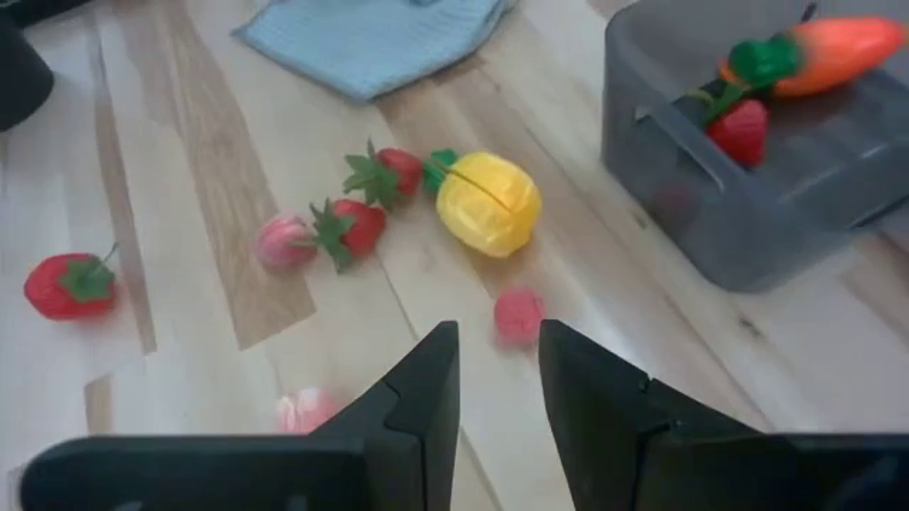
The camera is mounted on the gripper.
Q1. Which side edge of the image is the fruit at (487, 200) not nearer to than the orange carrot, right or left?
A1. right

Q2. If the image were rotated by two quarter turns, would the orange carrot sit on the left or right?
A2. left

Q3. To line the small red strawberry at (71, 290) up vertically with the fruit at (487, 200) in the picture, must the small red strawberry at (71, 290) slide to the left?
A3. no

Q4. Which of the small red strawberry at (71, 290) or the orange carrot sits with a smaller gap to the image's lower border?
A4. the small red strawberry

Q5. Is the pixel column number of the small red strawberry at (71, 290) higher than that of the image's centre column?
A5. no

